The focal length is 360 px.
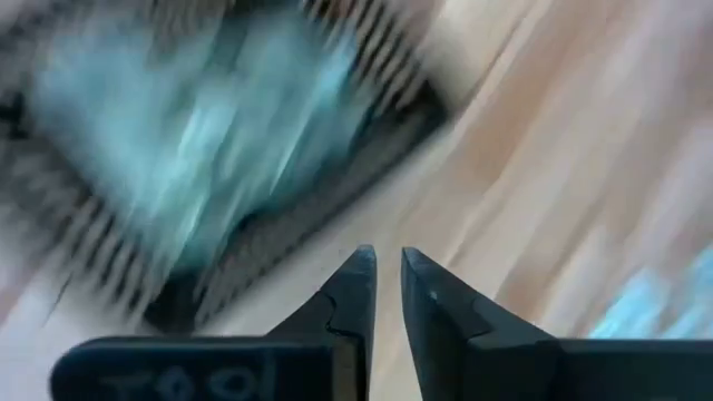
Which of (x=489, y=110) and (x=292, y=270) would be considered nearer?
(x=292, y=270)

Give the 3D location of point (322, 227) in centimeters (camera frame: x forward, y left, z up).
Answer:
(19.1, 1.9, -1.3)

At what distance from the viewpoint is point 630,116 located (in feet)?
0.832

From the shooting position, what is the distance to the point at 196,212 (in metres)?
0.155

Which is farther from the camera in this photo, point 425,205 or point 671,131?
point 671,131

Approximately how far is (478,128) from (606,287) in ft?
0.534

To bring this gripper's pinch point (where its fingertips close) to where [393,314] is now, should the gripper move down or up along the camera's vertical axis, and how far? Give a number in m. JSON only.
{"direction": "down", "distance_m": 0.046}

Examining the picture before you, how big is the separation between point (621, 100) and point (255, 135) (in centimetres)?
24.9

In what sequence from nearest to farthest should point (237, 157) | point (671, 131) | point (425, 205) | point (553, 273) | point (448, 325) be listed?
point (448, 325) → point (237, 157) → point (425, 205) → point (553, 273) → point (671, 131)

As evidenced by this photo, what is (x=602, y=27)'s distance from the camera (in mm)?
237

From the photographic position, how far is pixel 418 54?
198 millimetres

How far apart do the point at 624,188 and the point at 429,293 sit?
0.837ft

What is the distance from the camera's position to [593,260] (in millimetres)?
257

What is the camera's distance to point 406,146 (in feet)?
0.662

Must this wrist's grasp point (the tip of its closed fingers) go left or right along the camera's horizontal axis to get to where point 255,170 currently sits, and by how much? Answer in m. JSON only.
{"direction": "left", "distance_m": 0.057}

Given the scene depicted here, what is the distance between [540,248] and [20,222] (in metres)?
0.280

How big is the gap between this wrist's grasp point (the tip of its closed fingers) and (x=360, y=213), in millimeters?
89

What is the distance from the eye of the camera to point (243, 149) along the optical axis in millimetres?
158

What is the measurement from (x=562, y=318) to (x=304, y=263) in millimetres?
190

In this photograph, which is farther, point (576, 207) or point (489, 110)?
point (576, 207)

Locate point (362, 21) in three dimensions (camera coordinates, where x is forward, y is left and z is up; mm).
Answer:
(186, -2, 94)

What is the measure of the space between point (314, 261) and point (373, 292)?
111 mm

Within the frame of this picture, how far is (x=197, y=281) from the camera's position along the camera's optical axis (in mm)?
172

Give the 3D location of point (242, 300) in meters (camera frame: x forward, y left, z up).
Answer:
(0.182, 0.059, -0.049)

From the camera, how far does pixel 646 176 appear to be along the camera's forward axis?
0.871ft

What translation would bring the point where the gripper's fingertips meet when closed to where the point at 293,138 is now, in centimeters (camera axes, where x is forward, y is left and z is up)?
(5.9, 4.1, 4.9)

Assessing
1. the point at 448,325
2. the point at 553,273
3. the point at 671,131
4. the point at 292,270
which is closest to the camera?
the point at 448,325
